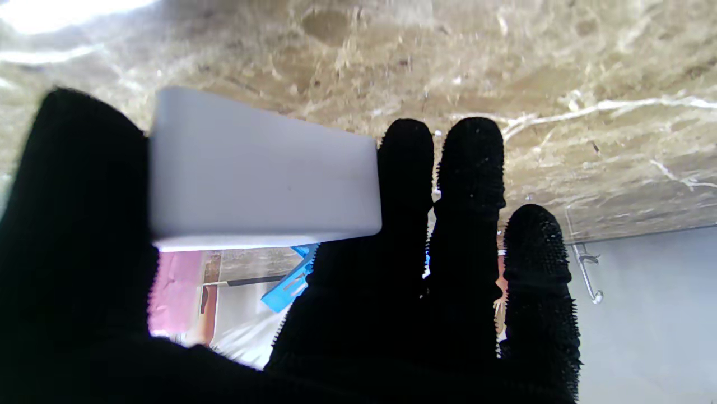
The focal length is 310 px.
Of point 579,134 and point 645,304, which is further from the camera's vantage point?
point 645,304

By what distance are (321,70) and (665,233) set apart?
31.16 inches

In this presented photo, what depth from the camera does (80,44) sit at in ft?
0.373

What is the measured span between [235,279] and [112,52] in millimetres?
654

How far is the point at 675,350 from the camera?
53.9 cm

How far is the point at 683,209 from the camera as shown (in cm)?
42.0

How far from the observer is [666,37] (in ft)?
0.433

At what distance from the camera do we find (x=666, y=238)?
0.602 meters

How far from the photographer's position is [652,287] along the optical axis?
1.911 feet

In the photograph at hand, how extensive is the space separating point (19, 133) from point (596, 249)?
826 millimetres

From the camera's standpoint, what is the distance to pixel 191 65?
0.416ft

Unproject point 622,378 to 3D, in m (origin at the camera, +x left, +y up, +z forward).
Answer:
(-0.469, -0.310, 0.544)

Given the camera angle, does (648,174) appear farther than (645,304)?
No

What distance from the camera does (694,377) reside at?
20.42 inches

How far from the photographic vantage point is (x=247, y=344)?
0.748 meters

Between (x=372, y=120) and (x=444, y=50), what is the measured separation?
0.180ft

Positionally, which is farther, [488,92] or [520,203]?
[520,203]

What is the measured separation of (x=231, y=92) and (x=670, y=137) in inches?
11.67

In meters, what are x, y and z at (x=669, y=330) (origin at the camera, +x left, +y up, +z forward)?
(-0.565, -0.227, 0.552)

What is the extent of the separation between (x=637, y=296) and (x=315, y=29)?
0.760 metres

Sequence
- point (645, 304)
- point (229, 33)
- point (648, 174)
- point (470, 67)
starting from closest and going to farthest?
point (229, 33) < point (470, 67) < point (648, 174) < point (645, 304)

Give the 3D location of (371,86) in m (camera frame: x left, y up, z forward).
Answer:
(-0.004, 0.058, 0.147)

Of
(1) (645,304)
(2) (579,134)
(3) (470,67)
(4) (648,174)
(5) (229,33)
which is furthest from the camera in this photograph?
(1) (645,304)
